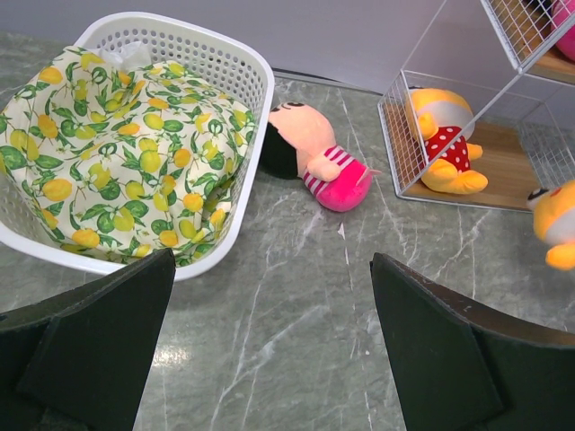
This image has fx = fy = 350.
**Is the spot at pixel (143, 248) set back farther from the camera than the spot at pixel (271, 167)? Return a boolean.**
false

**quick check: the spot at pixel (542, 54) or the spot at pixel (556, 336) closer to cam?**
The spot at pixel (556, 336) is nearer the lens.

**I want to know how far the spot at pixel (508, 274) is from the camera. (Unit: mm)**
Roughly 534 mm from the viewpoint.

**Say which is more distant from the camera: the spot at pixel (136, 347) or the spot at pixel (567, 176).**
Probably the spot at pixel (567, 176).

